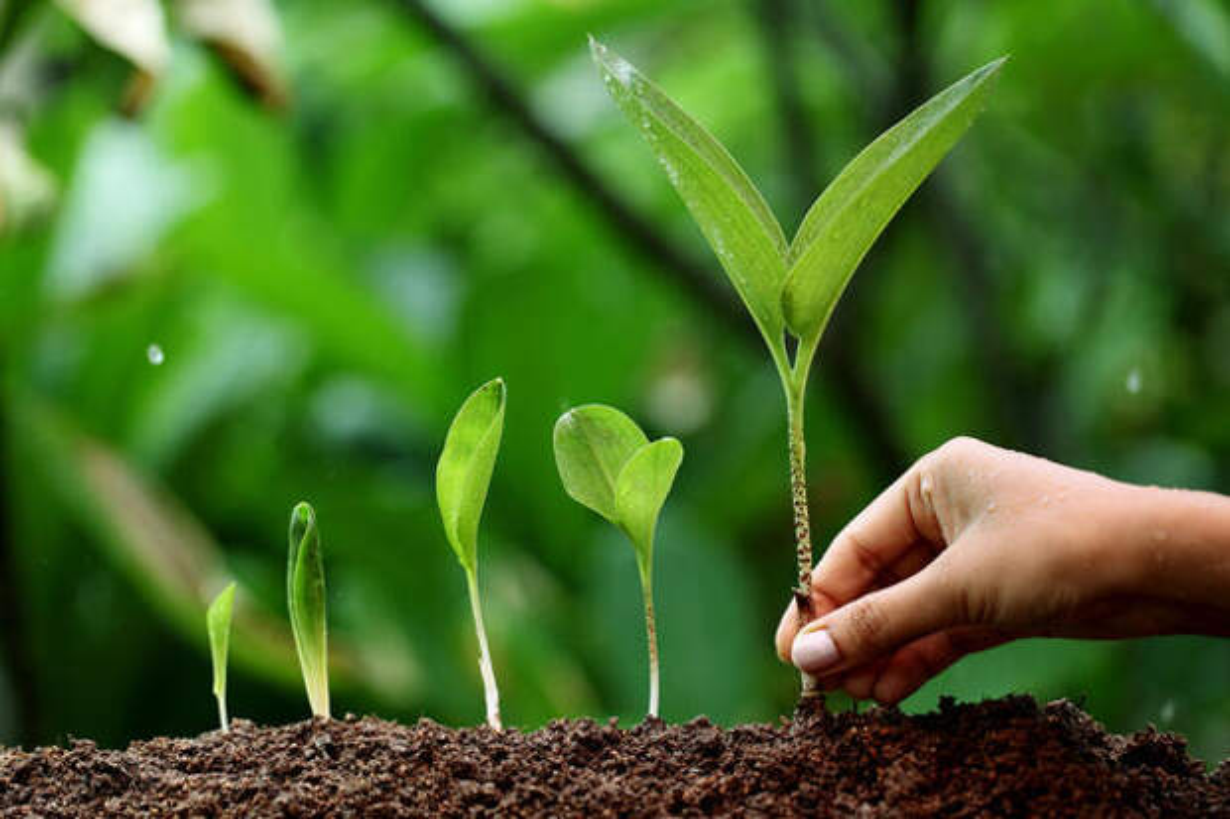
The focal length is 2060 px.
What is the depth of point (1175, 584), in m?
0.614
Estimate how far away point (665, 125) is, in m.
0.640
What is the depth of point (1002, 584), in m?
0.618
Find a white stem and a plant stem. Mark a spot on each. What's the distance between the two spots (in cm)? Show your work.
White stem: at (485, 657), depth ≈ 70.2 cm
Plant stem: at (802, 512), depth ≈ 67.2 cm
Difference across the image ≈ 11.7 cm
Depth difference = 70.2 - 67.2 = 3.0 cm
Total distance = √(difference across the image² + depth difference²) = √(11.7² + 3.0²) = 12.1 cm
